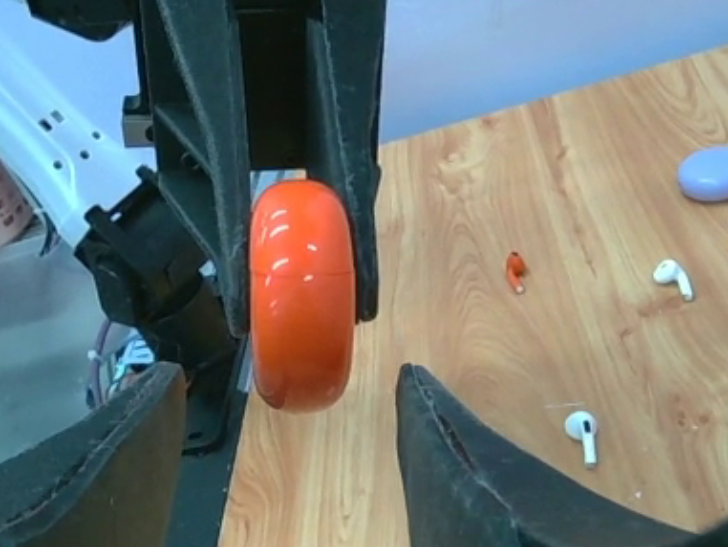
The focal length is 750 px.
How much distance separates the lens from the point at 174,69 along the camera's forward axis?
0.199 meters

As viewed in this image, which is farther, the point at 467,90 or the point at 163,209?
the point at 467,90

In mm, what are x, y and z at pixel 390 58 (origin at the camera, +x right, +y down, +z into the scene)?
(26, -214, 745)

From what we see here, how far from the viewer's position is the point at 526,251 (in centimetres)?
55.7

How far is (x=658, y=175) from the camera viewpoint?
22.79 inches

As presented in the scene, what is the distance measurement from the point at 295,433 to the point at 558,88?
0.466 meters

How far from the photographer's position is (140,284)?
479mm

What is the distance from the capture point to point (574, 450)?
0.411 m

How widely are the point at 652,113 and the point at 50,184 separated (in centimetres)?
48.8

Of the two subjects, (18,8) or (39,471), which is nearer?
(39,471)

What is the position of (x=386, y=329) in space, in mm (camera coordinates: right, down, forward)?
(16, 41, 539)

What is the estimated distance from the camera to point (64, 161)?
46.1 cm

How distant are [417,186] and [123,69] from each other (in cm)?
33.7

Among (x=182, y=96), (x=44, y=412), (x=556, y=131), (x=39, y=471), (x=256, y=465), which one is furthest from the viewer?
(x=556, y=131)

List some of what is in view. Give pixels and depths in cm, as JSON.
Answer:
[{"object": "pale purple case", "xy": [717, 173], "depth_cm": 52.7}, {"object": "orange earbud", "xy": [516, 272], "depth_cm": 53.8}, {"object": "white earbud", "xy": [583, 435], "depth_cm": 40.4}]

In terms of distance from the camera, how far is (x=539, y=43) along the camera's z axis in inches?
28.86

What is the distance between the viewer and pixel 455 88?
2.507 feet

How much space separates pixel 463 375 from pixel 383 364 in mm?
60
